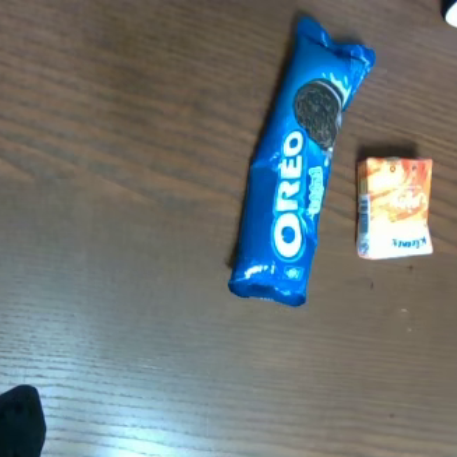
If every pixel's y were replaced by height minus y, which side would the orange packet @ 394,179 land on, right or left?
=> right
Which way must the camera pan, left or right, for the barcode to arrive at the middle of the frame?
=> right
